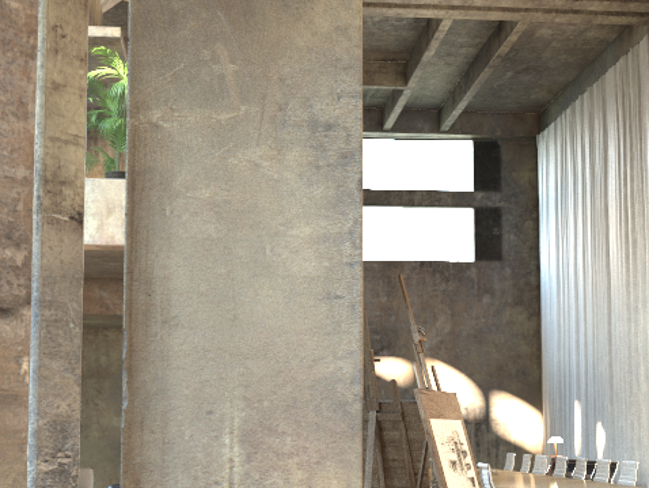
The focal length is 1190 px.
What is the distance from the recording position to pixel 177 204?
551 cm

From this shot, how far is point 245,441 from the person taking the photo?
5.37 m

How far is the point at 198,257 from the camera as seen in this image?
5.48 meters

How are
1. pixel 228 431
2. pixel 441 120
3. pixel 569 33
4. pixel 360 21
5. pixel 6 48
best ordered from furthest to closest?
pixel 441 120, pixel 569 33, pixel 360 21, pixel 228 431, pixel 6 48

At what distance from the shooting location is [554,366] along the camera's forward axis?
27.6m

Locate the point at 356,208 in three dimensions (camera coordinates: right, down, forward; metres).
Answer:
(0.15, -0.16, 5.58)

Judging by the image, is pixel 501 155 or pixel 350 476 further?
pixel 501 155

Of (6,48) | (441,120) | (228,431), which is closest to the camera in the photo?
(6,48)

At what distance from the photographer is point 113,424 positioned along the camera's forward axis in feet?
92.2

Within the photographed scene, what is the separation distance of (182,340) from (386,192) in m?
24.7

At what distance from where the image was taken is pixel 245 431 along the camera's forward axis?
5.37m

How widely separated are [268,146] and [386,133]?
2451 centimetres

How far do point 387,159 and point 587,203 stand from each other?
3335cm

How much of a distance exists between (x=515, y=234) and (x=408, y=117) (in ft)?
13.0

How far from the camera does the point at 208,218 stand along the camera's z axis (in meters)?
5.51

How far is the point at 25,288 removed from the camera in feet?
15.8

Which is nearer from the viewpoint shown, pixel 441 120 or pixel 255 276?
pixel 255 276

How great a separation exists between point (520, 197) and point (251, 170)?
2522 centimetres

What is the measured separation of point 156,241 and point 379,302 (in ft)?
79.2

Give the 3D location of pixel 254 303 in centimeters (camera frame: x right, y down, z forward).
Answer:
(-32, 28, 547)

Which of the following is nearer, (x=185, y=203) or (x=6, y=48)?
(x=6, y=48)

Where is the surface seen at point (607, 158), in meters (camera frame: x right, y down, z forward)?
(5.76, -1.73, 24.36)

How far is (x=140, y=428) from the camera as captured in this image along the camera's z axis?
17.5ft
